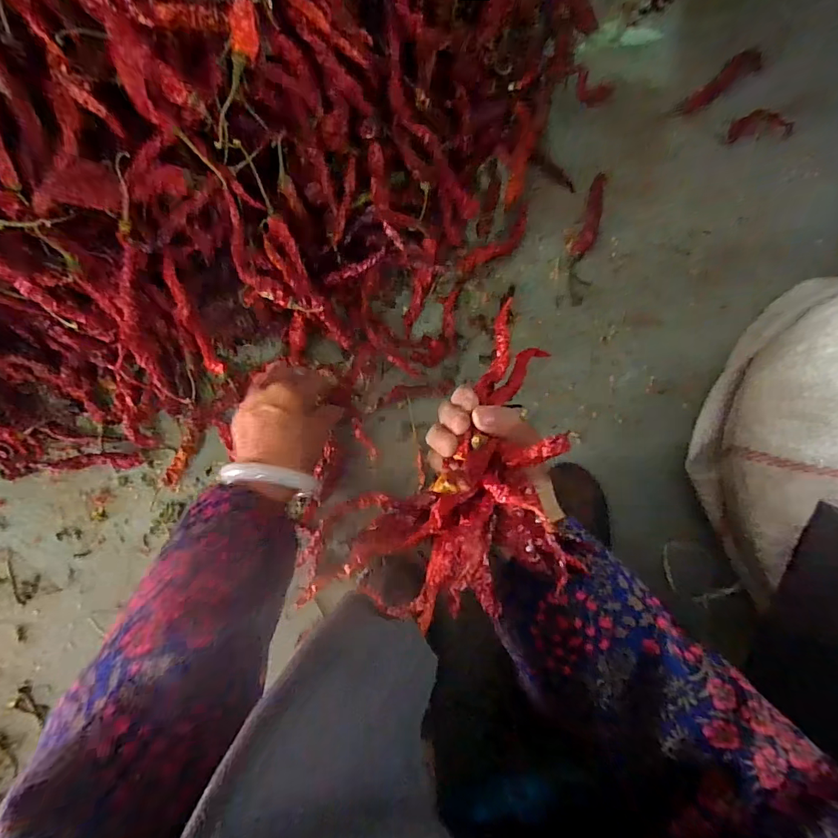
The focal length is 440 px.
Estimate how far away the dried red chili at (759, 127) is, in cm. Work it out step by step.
Edges: (726, 131), (794, 122)
Physical size ≈ 7.1 cm
Size in pixels = √((794 - 726)² + (131 - 122)²) = 69 px
Depth = focal length · physical size / size in pixels = 440 · 7.1 / 69 = 45.3 cm
